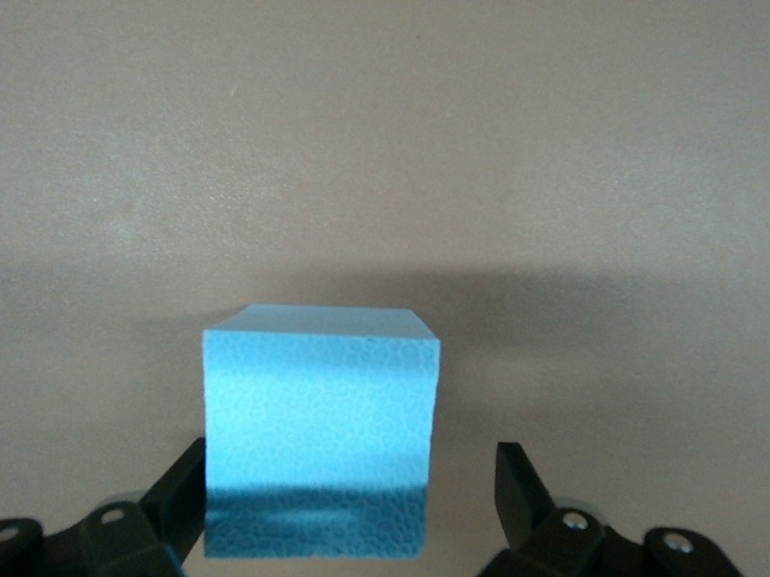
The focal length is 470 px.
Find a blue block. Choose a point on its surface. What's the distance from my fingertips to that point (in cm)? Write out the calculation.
Where the fingertips would meet: at (359, 469), depth ≈ 16.4 cm
Blue block: at (319, 396), depth ≈ 11.5 cm
Forward = object depth − fingertip depth = 11.5 − 16.4 = -4.9 cm
Right of the fingertips ≈ -0.7 cm
Down from the fingertips ≈ -3.7 cm
Distance = √(forward² + right² + down²) = √((-4.9)² + (-0.7)² + (-3.7)²) = 6.2 cm
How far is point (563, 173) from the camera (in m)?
0.179
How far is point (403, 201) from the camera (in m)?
0.174
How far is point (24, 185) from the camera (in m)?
0.162
